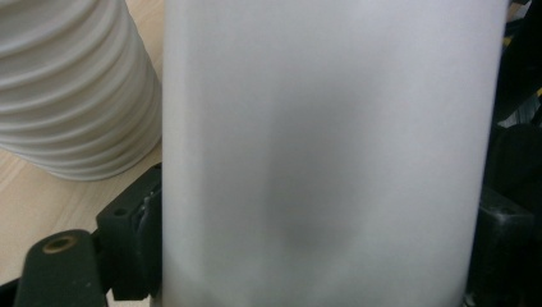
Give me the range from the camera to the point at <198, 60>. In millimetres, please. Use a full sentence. The point at <198, 60> appears at a camera distance of 54 mm.
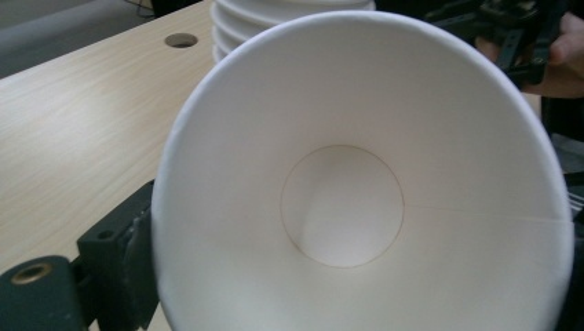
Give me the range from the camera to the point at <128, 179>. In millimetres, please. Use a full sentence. The point at <128, 179> appears at a camera distance of 276 mm.
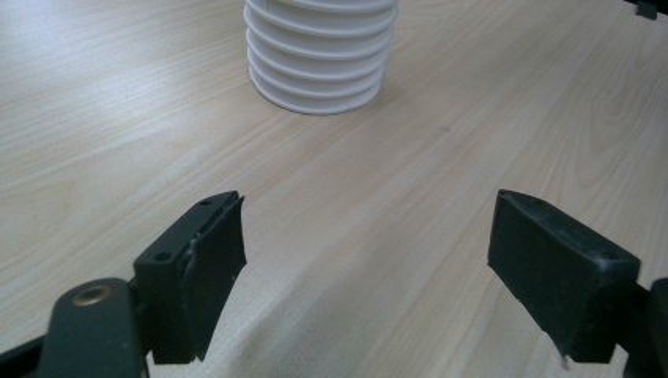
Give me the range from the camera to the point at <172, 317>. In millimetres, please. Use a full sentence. The point at <172, 317> appears at a camera distance of 66 mm.
